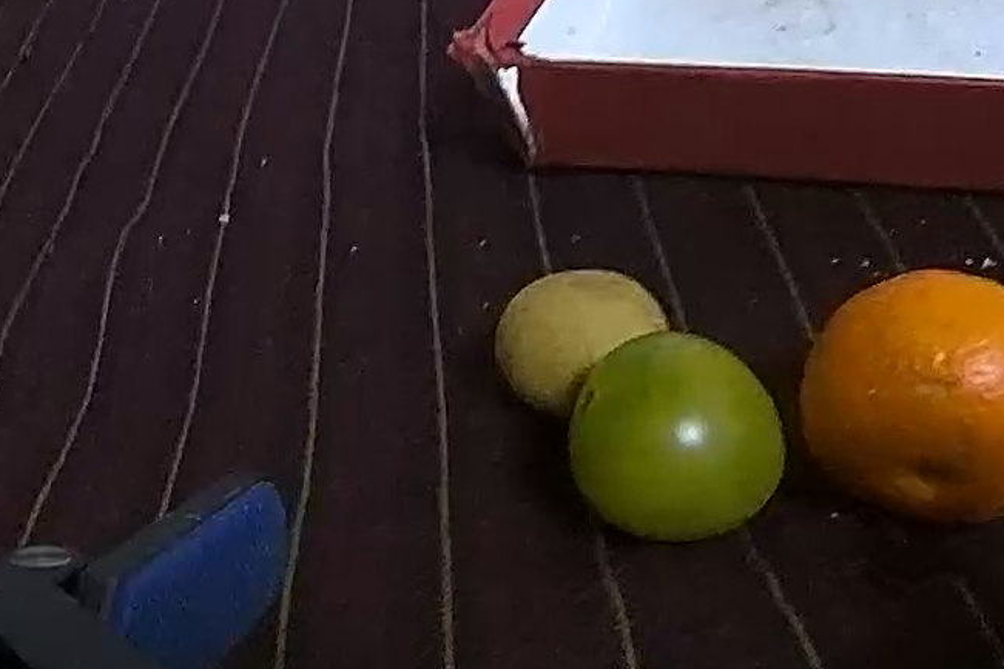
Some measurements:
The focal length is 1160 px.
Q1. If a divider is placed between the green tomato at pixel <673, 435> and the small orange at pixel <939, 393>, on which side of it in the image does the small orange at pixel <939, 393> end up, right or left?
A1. right

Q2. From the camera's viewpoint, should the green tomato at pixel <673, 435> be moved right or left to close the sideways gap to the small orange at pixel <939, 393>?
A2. right

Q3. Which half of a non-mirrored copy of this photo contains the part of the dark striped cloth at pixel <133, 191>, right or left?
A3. left

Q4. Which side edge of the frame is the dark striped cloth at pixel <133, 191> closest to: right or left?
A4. left

